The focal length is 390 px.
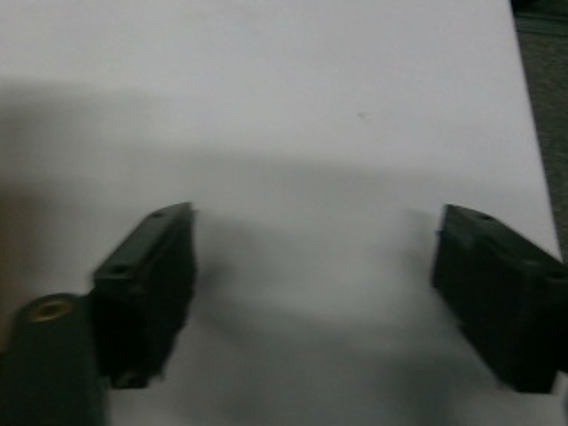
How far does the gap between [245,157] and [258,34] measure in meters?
0.060

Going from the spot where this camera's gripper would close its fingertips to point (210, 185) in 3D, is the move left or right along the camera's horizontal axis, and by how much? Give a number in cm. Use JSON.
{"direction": "left", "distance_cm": 3.0}

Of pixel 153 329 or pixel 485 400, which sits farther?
pixel 485 400

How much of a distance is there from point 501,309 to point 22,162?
5.66 inches

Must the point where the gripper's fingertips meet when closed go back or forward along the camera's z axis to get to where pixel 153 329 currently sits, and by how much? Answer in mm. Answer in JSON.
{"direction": "back", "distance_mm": 45}

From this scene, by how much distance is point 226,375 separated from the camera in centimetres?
10.0

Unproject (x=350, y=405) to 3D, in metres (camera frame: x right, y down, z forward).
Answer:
(0.017, 0.049, 0.097)

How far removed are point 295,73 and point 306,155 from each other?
0.038 meters

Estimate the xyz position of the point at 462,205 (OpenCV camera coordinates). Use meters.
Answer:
(0.056, -0.003, 0.123)

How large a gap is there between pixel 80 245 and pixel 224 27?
10.3 cm

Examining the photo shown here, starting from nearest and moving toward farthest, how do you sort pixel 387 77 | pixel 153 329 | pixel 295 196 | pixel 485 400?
1. pixel 153 329
2. pixel 485 400
3. pixel 295 196
4. pixel 387 77

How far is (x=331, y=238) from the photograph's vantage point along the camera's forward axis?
0.116 metres

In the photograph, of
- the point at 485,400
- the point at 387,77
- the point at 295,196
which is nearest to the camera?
the point at 485,400

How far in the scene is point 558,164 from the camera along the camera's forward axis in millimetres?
848

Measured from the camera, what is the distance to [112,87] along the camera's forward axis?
0.142 metres

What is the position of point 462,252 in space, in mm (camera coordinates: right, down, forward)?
(38, 9, 84)

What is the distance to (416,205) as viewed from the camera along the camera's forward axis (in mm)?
122

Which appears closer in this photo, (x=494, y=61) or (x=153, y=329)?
(x=153, y=329)

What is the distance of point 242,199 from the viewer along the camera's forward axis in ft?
0.399

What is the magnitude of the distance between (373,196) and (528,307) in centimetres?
6.3

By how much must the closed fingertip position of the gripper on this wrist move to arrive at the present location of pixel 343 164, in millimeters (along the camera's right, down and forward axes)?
(13, -23, 15)

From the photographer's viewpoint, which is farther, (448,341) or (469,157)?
(469,157)

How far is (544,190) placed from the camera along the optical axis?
125mm

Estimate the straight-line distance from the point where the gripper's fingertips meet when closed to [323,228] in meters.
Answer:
0.008

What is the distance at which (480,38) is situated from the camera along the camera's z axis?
0.513 feet

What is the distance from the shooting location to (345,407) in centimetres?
9.7
